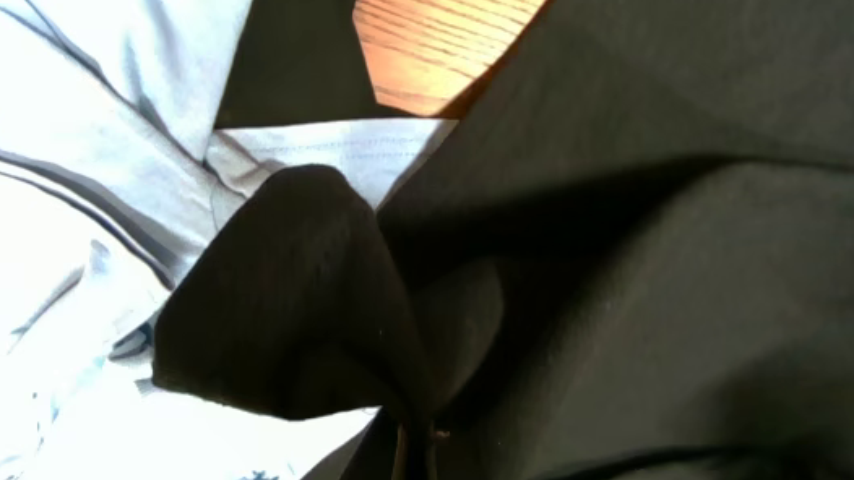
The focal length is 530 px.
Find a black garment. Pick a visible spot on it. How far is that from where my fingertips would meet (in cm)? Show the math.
Where the fingertips would meet: at (410, 431), depth ~ 9.5 cm
Black garment: at (632, 284), depth ~ 25.4 cm
Forward = object depth - fingertip depth = 25.4 - 9.5 = 15.9 cm
Right of the fingertips ~ 10.6 cm
Down from the fingertips ~ -1.4 cm
Distance = sqrt(forward**2 + right**2 + down**2) = sqrt(15.9**2 + 10.6**2 + (-1.4)**2) = 19.2 cm
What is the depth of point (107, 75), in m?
0.206
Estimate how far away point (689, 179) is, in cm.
25.4
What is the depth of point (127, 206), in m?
0.221
